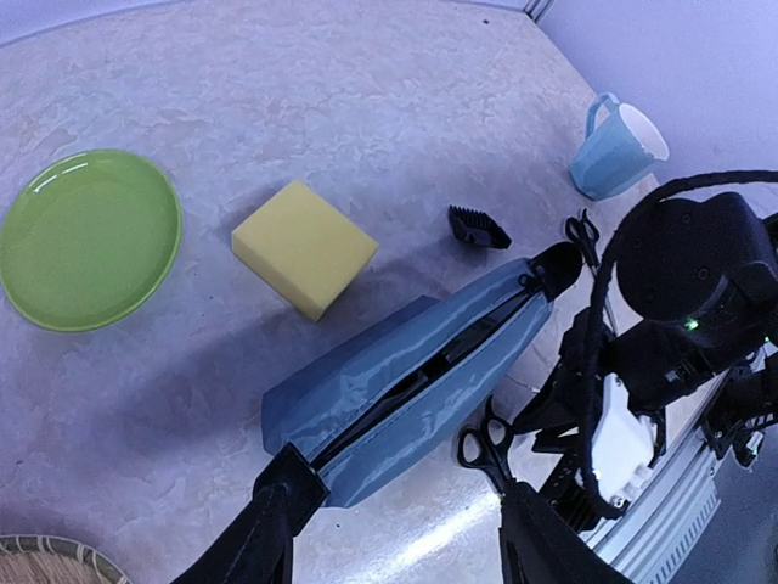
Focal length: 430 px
Q: To widen the gripper's gap from the scissors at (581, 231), is a move to the left or to the right needed?
A: left
Q: Which way — left or right — should the gripper slide to avoid the grey fabric pouch?
A: right
Q: If the gripper stays perfectly still, does the yellow sponge have to move to the right to line up with it?
A: Yes
Q: to bring the yellow sponge to the scissors, closer to camera or farther from camera?
A: farther
Q: Toward the grey fabric pouch: does the scissors go closer to the camera or farther from the camera?
A: closer
